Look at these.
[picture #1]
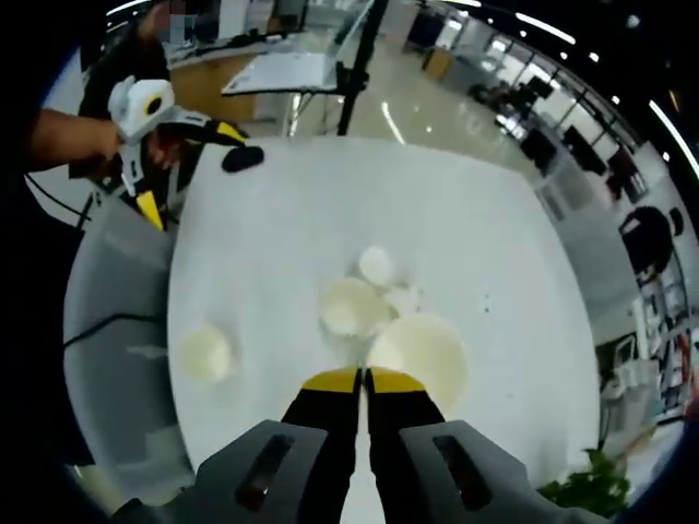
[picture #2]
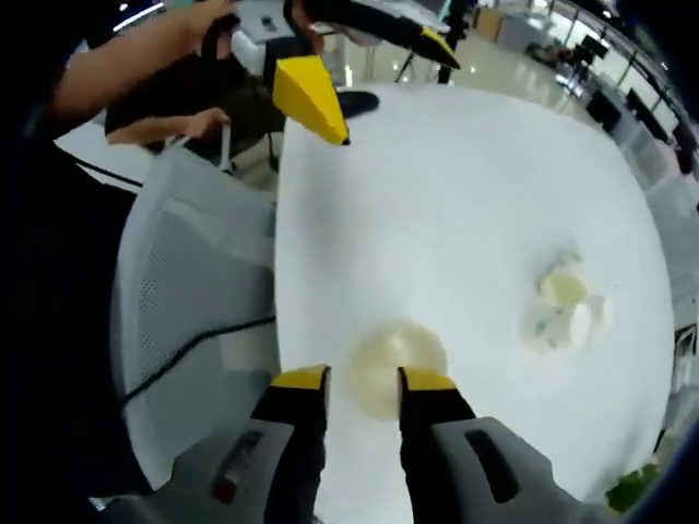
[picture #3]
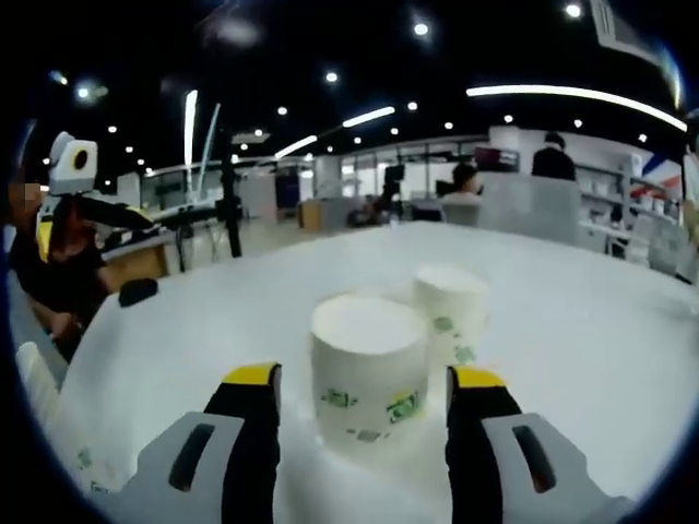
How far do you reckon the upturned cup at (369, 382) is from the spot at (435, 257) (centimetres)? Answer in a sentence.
Between the upturned cup at (369, 382) and the spot at (435, 257), the distance is 44.4 centimeters.
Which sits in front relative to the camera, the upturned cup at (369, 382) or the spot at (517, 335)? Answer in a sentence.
Between the upturned cup at (369, 382) and the spot at (517, 335), the one more in the foreground is the upturned cup at (369, 382).
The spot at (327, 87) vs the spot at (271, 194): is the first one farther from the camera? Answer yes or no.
no
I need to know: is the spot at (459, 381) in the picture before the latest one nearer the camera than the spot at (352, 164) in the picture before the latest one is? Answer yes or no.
yes
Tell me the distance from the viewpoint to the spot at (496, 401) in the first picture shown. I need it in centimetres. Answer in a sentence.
The scene depth at the spot at (496, 401) in the first picture shown is 34.6 centimeters.
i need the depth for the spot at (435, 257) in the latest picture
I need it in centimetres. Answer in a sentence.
The camera is separated from the spot at (435, 257) in the latest picture by 48.8 centimeters.
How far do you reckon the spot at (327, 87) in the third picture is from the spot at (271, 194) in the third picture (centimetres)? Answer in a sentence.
The spot at (327, 87) in the third picture and the spot at (271, 194) in the third picture sit about 318.9 centimeters from each other.
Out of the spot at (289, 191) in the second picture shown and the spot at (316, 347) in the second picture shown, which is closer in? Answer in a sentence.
Depth-wise, of the spot at (289, 191) in the second picture shown and the spot at (316, 347) in the second picture shown, the nearer is the spot at (316, 347) in the second picture shown.
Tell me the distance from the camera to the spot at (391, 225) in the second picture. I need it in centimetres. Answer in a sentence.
Seen from the camera, the spot at (391, 225) in the second picture lies at a depth of 28.0 centimeters.
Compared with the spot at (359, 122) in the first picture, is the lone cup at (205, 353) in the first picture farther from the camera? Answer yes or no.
no
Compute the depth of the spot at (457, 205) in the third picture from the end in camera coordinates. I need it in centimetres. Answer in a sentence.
The photo places the spot at (457, 205) in the third picture from the end at a depth of 54.4 centimeters.
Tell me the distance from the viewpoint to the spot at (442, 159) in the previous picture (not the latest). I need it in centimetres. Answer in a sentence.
The range from the camera to the spot at (442, 159) in the previous picture (not the latest) is 31.0 centimeters.
